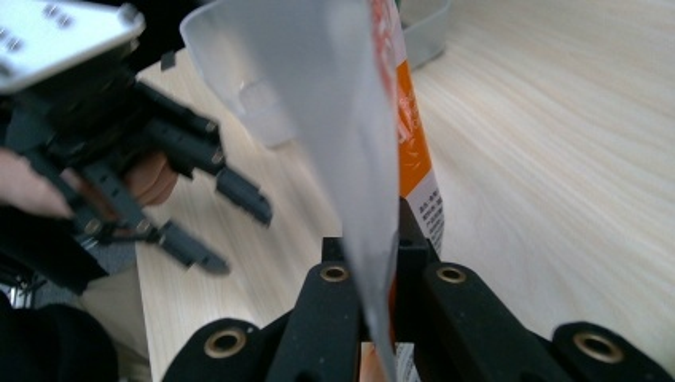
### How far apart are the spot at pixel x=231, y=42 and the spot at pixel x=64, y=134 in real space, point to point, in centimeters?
23.8 centimeters

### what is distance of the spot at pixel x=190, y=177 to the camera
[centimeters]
24.7 centimeters

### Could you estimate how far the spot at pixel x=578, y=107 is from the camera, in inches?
10.6 inches

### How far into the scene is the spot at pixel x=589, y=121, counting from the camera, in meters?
0.260 meters

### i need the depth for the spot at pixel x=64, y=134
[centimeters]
17.9 centimeters

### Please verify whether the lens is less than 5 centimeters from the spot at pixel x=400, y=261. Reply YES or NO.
NO

